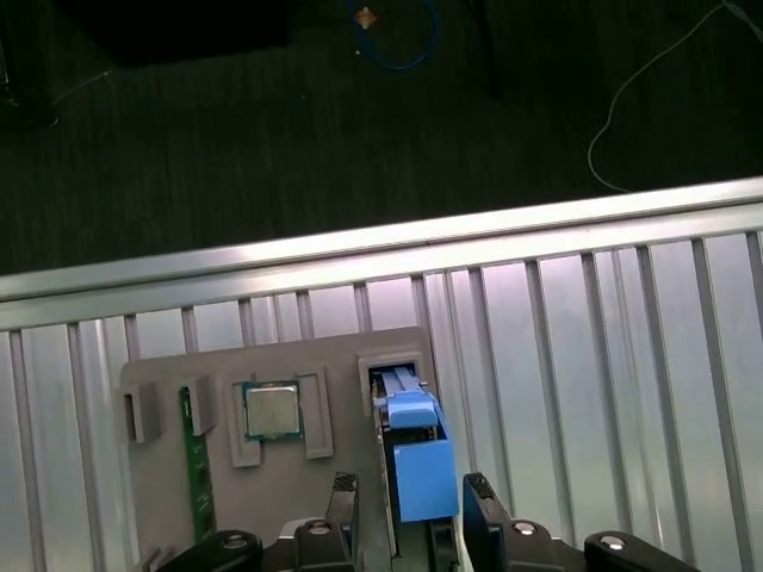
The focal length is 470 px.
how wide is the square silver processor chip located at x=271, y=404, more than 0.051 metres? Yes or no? No.
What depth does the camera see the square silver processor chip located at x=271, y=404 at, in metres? Approx. 0.298 metres.
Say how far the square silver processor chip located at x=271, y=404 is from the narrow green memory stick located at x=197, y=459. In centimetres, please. Approx. 5.7 centimetres.
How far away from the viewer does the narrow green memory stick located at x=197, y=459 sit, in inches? Approx. 11.5 inches.
